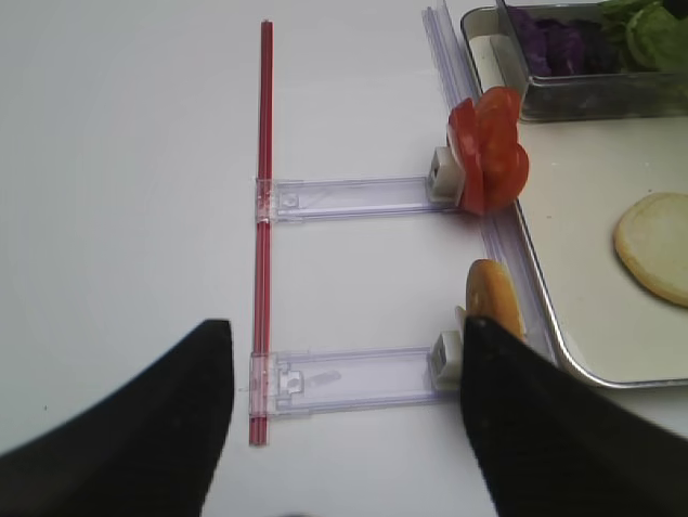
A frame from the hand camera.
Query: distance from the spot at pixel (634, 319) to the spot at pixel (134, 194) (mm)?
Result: I get 367 mm.
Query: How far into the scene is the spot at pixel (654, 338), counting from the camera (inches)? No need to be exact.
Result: About 14 in from the camera.
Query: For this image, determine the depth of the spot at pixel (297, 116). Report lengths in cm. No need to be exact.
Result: 46 cm from the camera.
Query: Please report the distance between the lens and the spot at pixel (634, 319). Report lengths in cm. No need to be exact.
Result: Approximately 35 cm.
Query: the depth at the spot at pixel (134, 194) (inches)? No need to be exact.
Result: 16 in or so.
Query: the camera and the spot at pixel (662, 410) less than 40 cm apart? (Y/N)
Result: Y.
